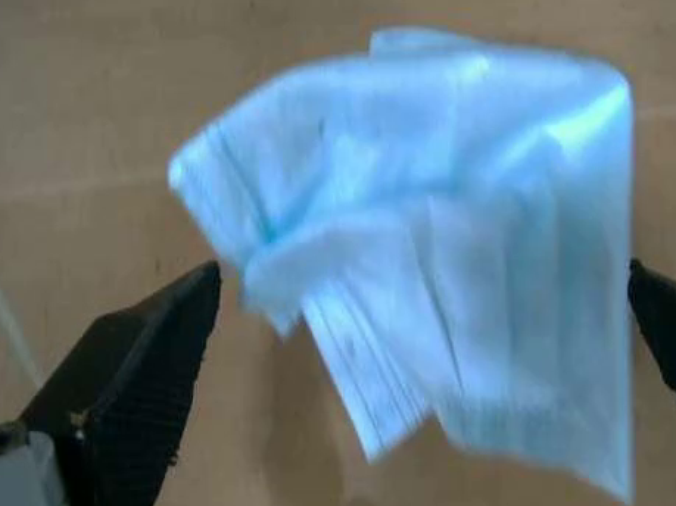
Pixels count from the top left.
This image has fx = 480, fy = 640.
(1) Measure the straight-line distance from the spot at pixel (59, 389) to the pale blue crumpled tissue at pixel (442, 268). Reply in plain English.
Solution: As the crow flies, the spot at pixel (59, 389) to the pale blue crumpled tissue at pixel (442, 268) is 9 cm.
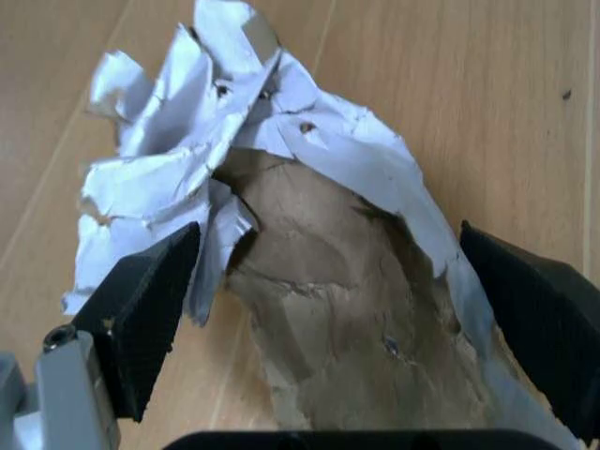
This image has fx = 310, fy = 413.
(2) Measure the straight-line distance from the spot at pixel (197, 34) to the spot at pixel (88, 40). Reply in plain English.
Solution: As the crow flies, the spot at pixel (197, 34) to the spot at pixel (88, 40) is 13 cm.
